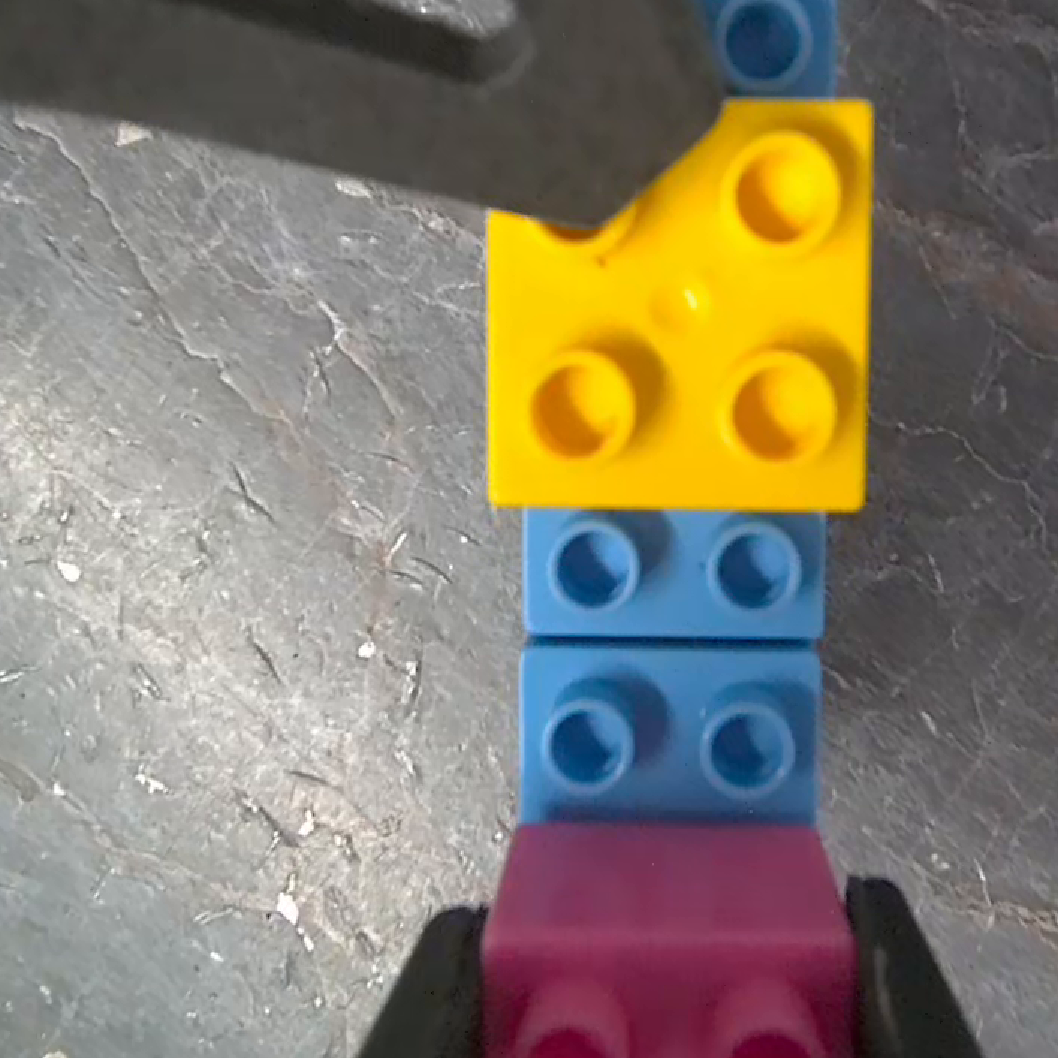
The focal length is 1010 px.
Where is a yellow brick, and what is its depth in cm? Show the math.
Pixel: (669, 329)
Endpoints: (487, 306), (868, 306)
Apparent size = 868 - 487 = 381 px
Real size ~ 3.2 cm
Depth = focal length * real size / apparent size = 1010 * 3.2 / 381 = 8.5 cm
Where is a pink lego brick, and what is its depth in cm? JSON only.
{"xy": [669, 942], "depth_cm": 8.7}
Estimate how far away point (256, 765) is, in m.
0.19
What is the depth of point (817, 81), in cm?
9.8
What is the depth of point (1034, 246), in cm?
17.8
